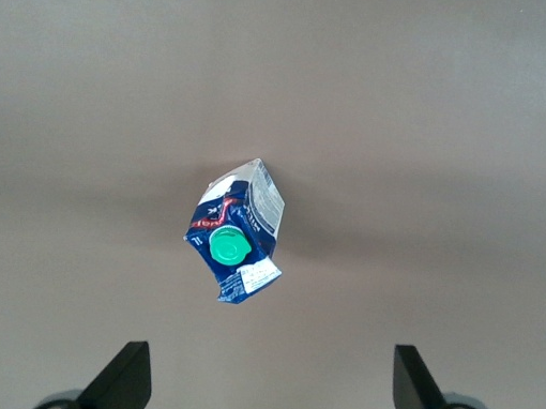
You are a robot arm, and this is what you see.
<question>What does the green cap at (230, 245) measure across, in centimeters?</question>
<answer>Something like 3.4 centimeters.</answer>
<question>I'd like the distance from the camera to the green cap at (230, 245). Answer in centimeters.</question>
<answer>The depth is 35.9 centimeters.</answer>
